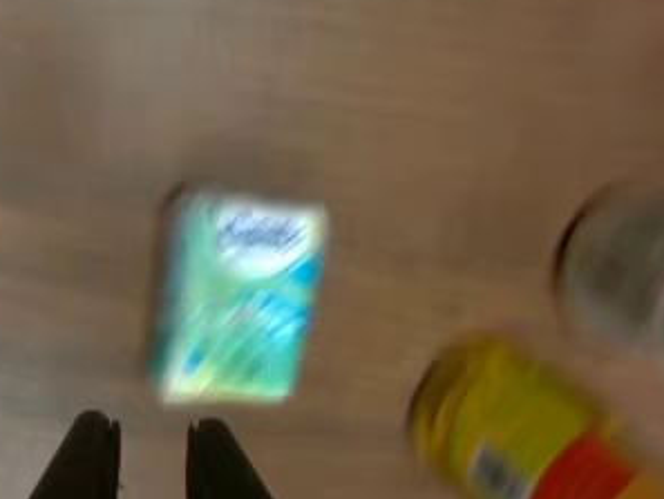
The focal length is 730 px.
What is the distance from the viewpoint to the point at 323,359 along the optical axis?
31.2 centimetres

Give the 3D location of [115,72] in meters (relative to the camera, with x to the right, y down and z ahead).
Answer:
(-0.078, -0.064, 0.250)

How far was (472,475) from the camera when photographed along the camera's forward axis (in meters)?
0.31

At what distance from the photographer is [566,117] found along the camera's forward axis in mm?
325

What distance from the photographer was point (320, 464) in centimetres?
32.5

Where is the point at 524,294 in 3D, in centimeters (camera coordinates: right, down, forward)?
(8.0, 1.8, 34.0)

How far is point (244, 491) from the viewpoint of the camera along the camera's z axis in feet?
0.24

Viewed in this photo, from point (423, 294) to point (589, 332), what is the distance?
78mm

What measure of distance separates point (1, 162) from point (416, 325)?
0.601ft

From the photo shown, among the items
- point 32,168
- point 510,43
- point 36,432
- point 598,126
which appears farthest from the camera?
point 598,126

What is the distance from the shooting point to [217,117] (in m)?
0.27

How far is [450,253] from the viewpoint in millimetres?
321

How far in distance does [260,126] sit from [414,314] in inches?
4.16

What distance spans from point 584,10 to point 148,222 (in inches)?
7.77

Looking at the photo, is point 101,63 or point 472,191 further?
point 472,191

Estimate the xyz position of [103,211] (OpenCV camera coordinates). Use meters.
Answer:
(-0.085, -0.014, 0.261)

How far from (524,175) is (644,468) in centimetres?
11.7

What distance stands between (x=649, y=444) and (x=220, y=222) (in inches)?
9.94

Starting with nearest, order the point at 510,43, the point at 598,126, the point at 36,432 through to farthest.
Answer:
the point at 36,432 < the point at 510,43 < the point at 598,126

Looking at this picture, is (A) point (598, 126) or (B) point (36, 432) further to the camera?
(A) point (598, 126)

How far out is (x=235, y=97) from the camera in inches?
10.61

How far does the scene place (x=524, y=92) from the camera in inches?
12.39
